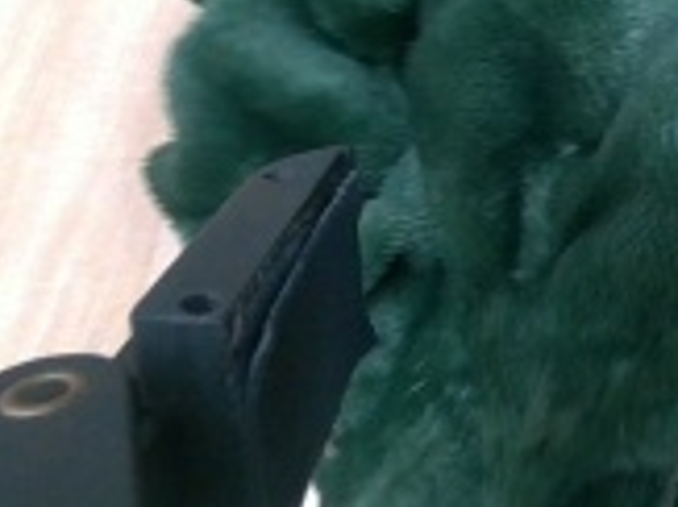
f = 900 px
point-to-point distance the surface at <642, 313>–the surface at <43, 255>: 17 cm.
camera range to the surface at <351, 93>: 15 cm.
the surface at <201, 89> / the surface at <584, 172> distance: 8 cm.
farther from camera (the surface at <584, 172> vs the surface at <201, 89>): The surface at <201, 89>.
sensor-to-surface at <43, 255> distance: 23 cm.
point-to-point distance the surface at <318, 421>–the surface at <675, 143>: 6 cm.
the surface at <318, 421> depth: 9 cm.
